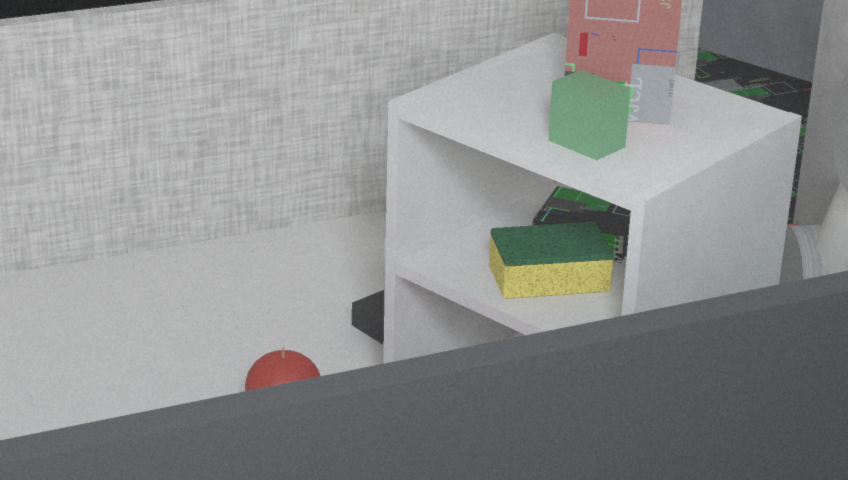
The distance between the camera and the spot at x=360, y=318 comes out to one hundred eighty-seven centimetres.
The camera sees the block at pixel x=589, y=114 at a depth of one hundred forty-nine centimetres.
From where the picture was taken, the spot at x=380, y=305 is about one hundred eighty-seven centimetres away.
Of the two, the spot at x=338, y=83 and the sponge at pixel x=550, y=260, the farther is the spot at x=338, y=83.
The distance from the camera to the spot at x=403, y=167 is one hundred sixty-two centimetres.
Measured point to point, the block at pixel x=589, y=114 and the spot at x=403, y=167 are twenty-one centimetres apart.
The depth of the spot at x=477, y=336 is one hundred eighty centimetres.
